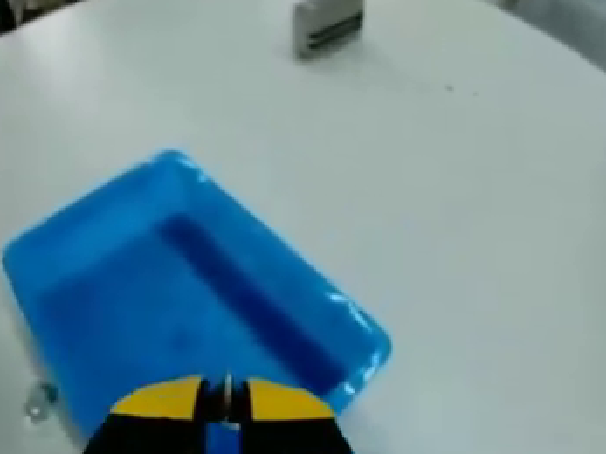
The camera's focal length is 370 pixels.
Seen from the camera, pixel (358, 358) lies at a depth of 17 centimetres.
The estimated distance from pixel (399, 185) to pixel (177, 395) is 24 centimetres.
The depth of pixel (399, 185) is 29 centimetres.
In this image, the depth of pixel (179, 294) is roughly 21 centimetres.
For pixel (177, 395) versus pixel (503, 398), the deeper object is pixel (503, 398).
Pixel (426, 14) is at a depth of 56 centimetres.
